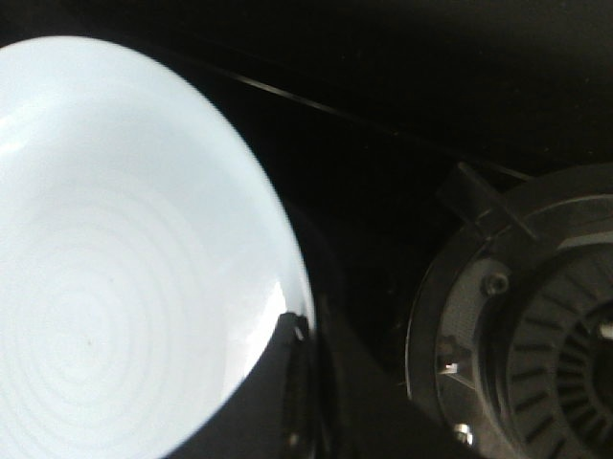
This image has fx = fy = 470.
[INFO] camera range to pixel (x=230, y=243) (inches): 5.6
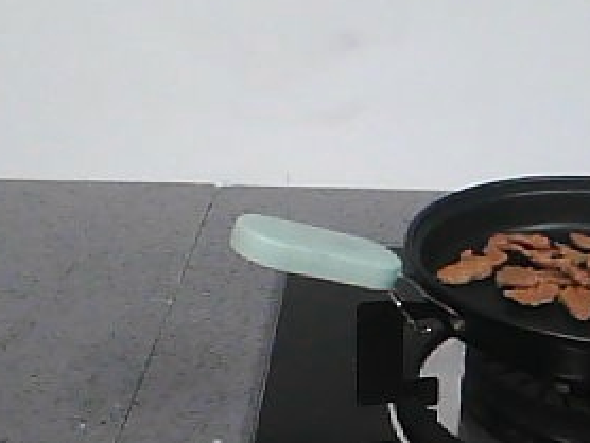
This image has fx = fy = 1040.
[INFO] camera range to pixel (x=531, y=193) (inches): 19.6
